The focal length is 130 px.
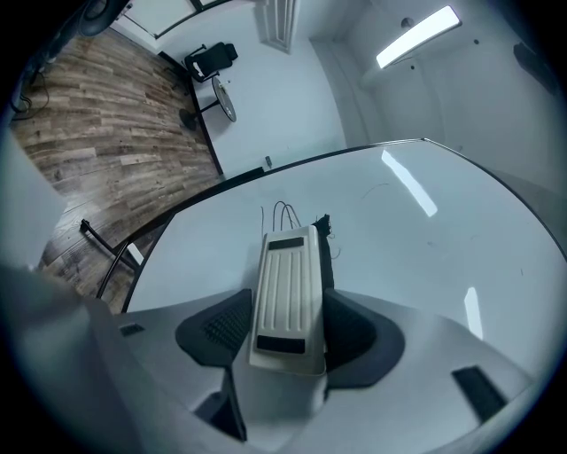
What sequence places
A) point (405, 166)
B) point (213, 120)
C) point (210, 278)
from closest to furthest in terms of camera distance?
point (210, 278) < point (405, 166) < point (213, 120)

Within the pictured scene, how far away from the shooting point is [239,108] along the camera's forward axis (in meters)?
1.714

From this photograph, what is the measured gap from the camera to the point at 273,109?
69.66 inches

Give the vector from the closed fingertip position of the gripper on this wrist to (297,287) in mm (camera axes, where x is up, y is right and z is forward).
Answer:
(11, 14, -18)

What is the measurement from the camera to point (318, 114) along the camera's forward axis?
1839 millimetres

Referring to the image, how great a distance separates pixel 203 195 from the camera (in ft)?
1.136

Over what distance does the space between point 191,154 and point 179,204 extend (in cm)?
185.9

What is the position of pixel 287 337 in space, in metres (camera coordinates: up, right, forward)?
(-0.068, 0.001, 0.070)

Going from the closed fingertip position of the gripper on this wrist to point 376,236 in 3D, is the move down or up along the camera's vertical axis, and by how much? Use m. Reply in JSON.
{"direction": "up", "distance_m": 0.044}

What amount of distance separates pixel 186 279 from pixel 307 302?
17.6 cm

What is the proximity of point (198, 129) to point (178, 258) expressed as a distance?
266.4cm

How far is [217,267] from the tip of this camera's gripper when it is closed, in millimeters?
98

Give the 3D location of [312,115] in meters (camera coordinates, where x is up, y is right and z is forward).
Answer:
(1.870, 0.428, 1.844)

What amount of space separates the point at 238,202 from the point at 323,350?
0.265 metres

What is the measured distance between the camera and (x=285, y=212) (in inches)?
7.76

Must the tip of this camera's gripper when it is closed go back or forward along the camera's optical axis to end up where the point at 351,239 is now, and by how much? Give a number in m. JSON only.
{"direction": "forward", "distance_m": 0.029}

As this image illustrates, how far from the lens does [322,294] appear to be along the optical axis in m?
0.084

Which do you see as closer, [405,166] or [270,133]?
[405,166]

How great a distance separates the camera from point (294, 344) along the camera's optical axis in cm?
6.6

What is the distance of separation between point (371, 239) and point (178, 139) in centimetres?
226.2

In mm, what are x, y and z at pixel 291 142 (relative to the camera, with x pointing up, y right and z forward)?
(1440, 74, 2045)

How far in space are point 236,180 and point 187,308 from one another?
318mm

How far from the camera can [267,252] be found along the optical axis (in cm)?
10.7

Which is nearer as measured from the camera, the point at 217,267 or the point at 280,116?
the point at 217,267

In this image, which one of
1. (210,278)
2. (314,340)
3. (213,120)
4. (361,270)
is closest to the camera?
(314,340)

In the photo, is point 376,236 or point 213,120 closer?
point 376,236

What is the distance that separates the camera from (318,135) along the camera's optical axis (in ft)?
6.573
